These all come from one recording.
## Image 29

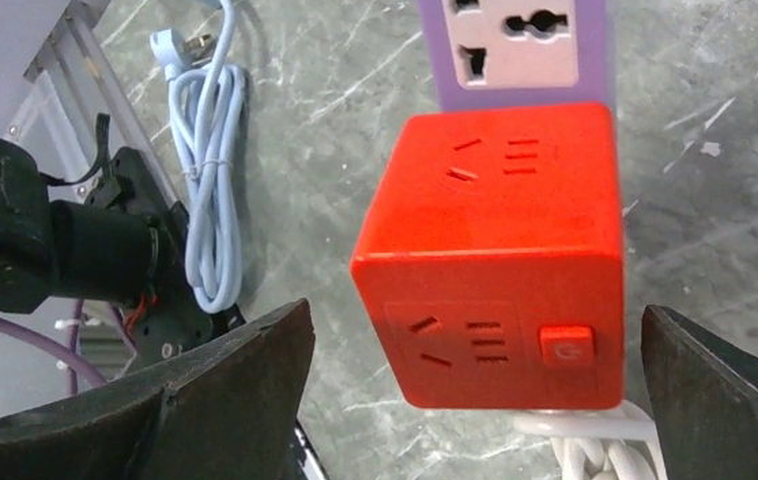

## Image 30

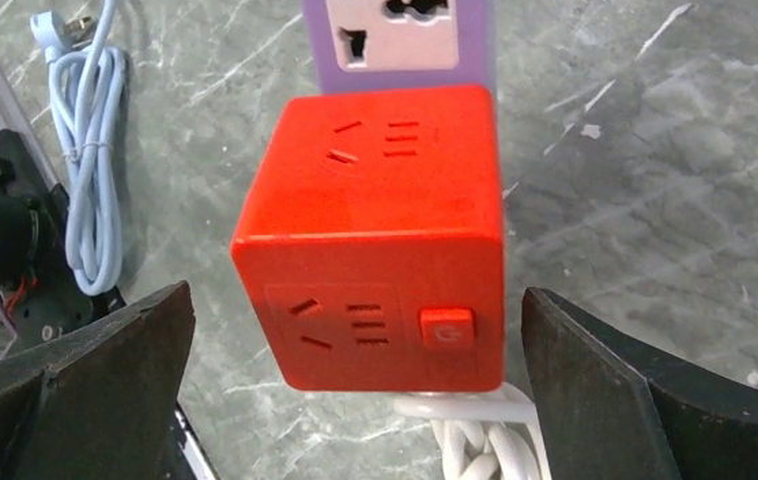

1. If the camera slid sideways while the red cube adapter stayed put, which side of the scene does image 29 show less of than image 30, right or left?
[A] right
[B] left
[A] right
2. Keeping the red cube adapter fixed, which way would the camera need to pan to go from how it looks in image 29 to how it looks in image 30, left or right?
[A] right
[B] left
[A] right
